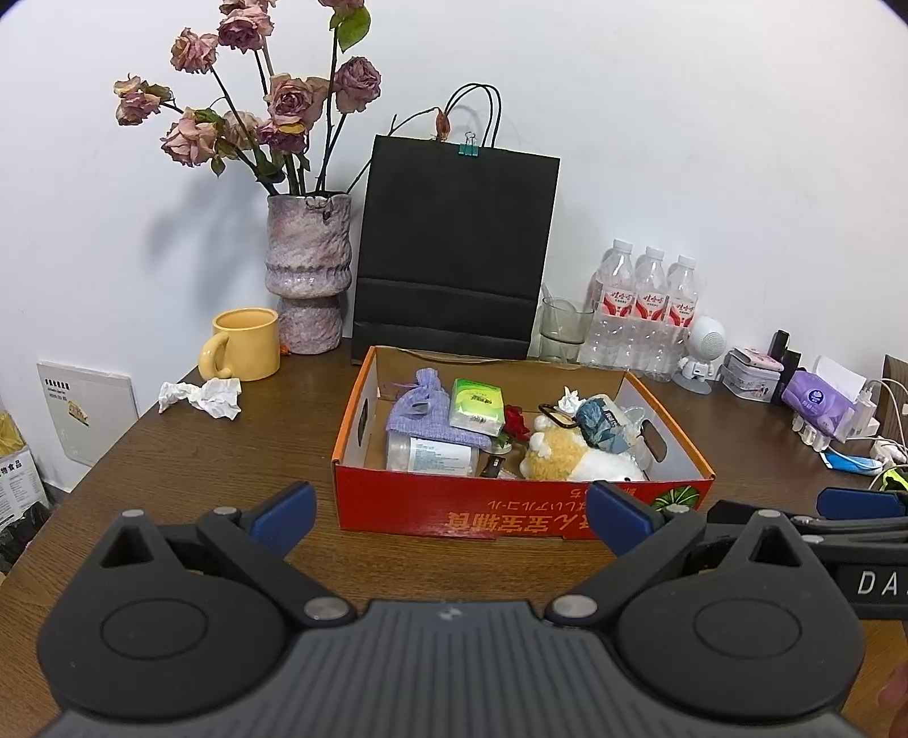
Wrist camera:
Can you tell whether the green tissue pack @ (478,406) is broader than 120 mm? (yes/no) no
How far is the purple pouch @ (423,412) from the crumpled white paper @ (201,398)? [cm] 27.6 cm
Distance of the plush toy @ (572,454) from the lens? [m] 0.368 m
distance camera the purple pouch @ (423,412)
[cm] 40.6 cm
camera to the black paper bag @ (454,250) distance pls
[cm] 55.0 cm
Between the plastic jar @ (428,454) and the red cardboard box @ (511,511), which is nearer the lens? the red cardboard box
